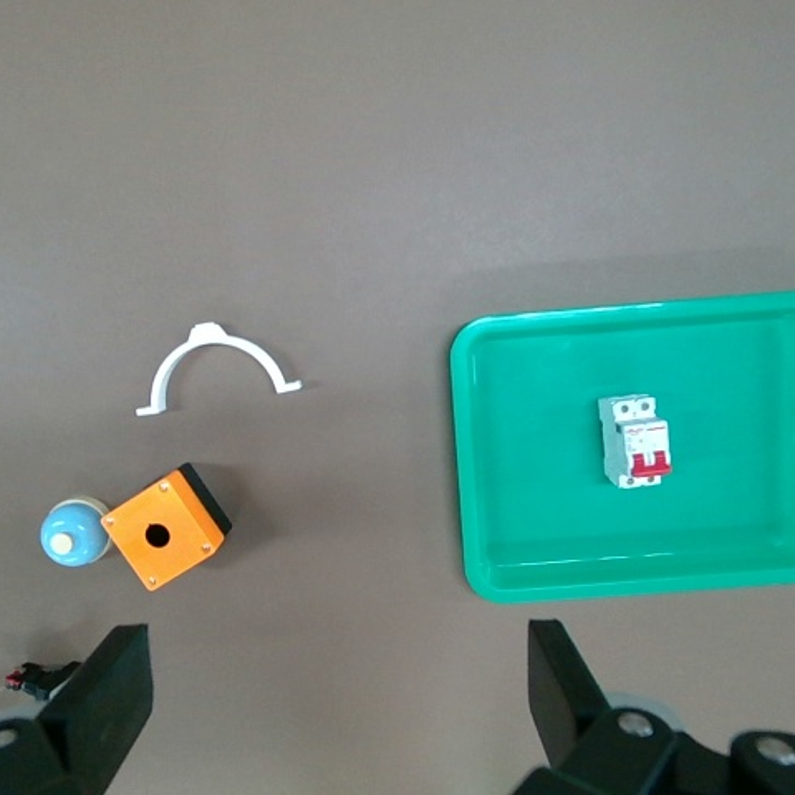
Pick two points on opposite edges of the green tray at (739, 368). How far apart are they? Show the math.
Real size ≈ 25.9 cm
Edge pixels: (640, 306), (660, 592)
Size in pixels = sqrt((660 - 640)^2 + (592 - 306)^2) = 287 px
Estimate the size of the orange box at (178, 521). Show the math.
Real size ≈ 9.1 cm
Edge pixels: (124, 557), (214, 498)
Size in pixels = sqrt((214 - 124)^2 + (557 - 498)^2) = 108 px
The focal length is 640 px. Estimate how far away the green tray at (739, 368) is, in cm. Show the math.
Distance = focal length * real size / size in pixels = 640 * 25.9 / 287 = 57.8 cm
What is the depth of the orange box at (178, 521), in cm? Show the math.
Distance = focal length * real size / size in pixels = 640 * 9.1 / 108 = 53.9 cm
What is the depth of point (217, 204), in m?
0.57
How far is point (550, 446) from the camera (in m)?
0.59
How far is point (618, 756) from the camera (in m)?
0.10
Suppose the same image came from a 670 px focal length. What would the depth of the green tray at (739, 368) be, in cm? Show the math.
Distance = focal length * real size / size in pixels = 670 * 25.9 / 287 = 60.5 cm
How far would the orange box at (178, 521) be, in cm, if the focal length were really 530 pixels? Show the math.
Distance = focal length * real size / size in pixels = 530 * 9.1 / 108 = 44.7 cm
